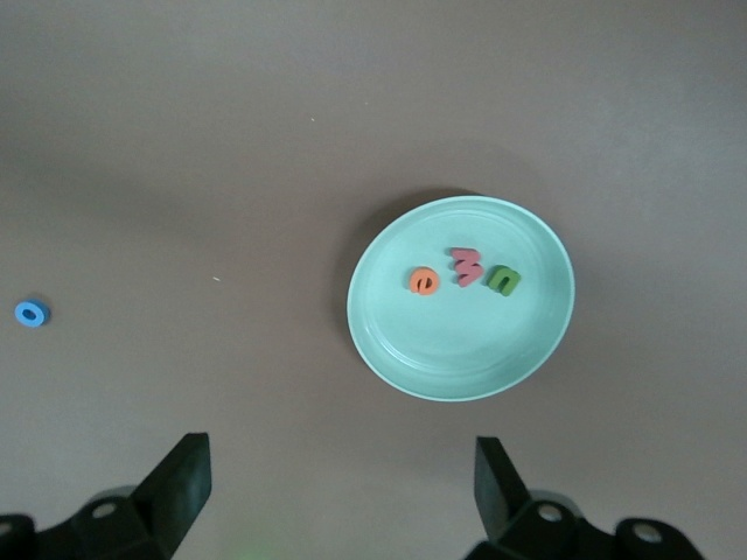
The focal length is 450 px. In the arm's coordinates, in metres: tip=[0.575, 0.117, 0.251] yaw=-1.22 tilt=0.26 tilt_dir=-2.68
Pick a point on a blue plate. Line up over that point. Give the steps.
Blue plate: pixel (458, 343)
Spot straight below the gripper: (352, 247)
Offset right in the image: about 0.098 m
Offset up in the image: about -0.098 m
Image right, in the arm's axes = (cos(yaw), sin(yaw)) = (cos(-1.22), sin(-1.22)) = (0.344, -0.939)
Image up, in the arm's axes = (-sin(yaw), cos(yaw)) = (0.939, 0.344)
Move = offset right * image right + offset up * image up = 0.098 * (0.344, -0.939) + (-0.098) * (0.939, 0.344) = (-0.058, -0.126) m
Target = tip + move = (0.575, 0.117) + (-0.058, -0.126) = (0.517, -0.009) m
Distance to move = sqrt((-0.058)^2 + (-0.126)^2) = 0.139 m
Lined up before the move (within 0.02 m)? 0.139 >= 0.02, so no
